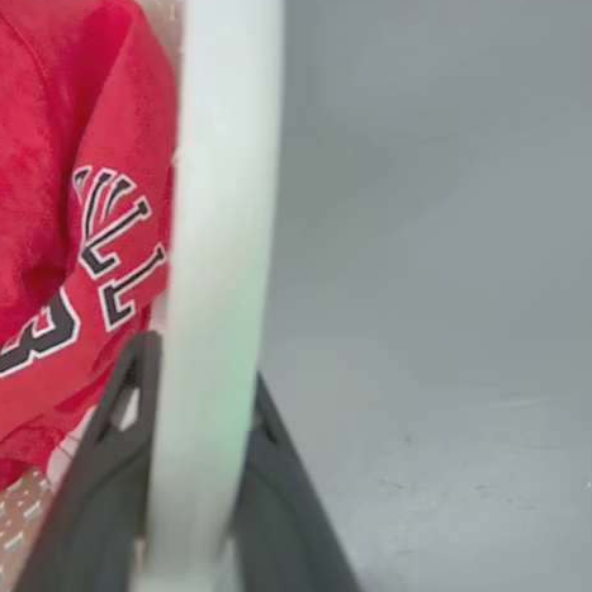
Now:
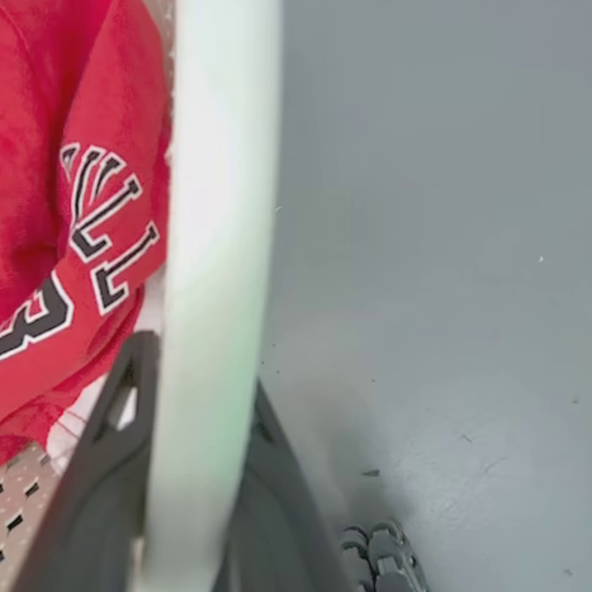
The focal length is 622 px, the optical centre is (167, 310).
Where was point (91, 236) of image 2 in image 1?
moved
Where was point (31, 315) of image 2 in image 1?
moved
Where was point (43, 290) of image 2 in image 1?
moved
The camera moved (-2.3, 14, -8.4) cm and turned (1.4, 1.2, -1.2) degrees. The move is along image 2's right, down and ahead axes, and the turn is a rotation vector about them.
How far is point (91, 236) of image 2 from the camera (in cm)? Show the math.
Same point in image 1: it moved, so can't triangulate
Depth by eye ≈ 15.8 cm
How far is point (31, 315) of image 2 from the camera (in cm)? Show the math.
Same point in image 1: it moved, so can't triangulate
Depth by eye ≈ 15.9 cm
